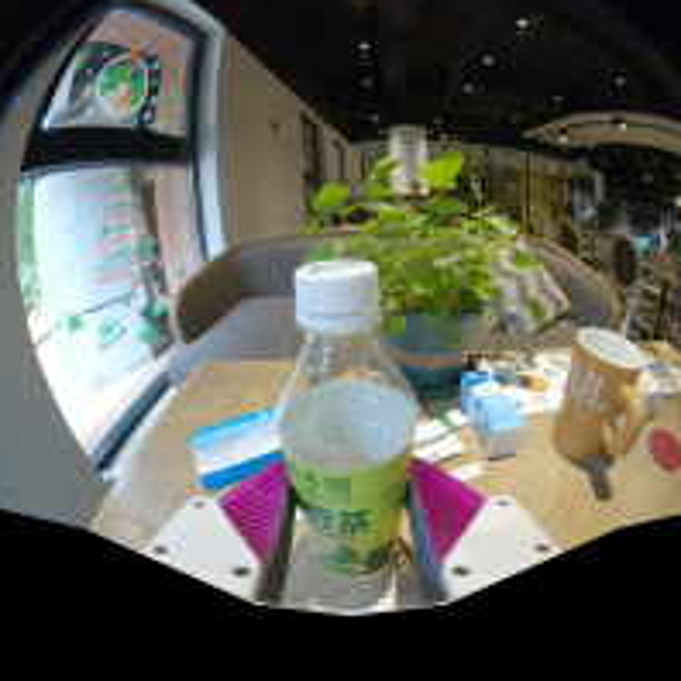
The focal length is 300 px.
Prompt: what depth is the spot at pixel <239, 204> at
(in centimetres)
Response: 165.8cm.

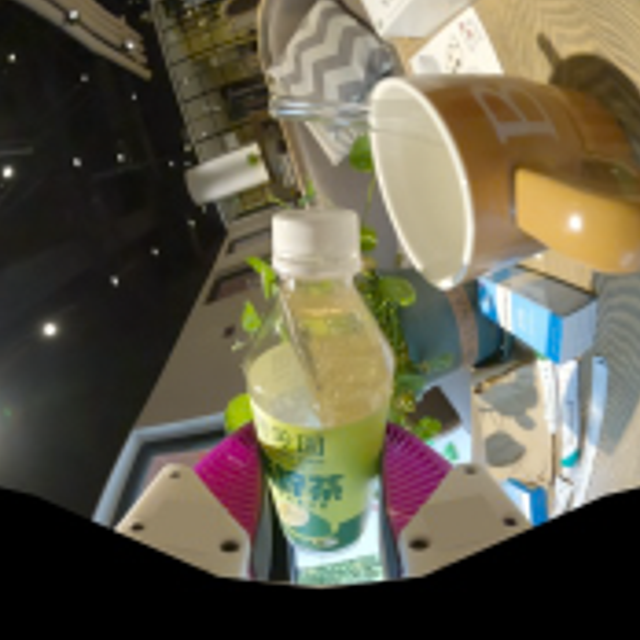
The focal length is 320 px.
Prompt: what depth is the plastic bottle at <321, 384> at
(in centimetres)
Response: 9.6cm.

